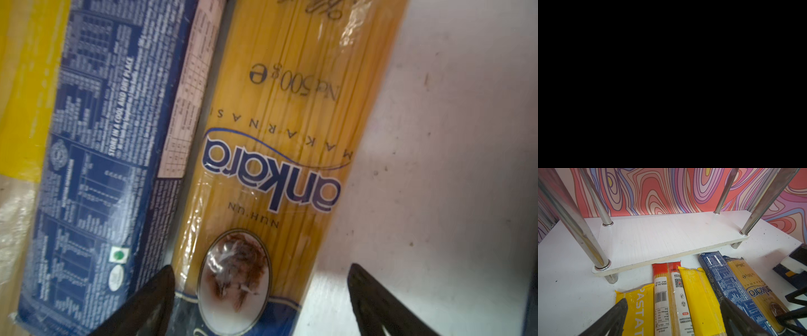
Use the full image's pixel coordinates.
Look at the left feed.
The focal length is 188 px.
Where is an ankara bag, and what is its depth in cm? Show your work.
Position in the image: (276, 145)
Endpoints: (201, 146), (345, 182)
Size in pixels = √((345 - 201)² + (182 - 146)²) = 148 px
Actual size ≈ 7.9 cm
Distance = focal length · actual size / size in pixels = 188 · 7.9 / 148 = 10.0 cm
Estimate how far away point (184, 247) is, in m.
0.11
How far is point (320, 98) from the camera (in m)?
0.09
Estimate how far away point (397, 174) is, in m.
0.11
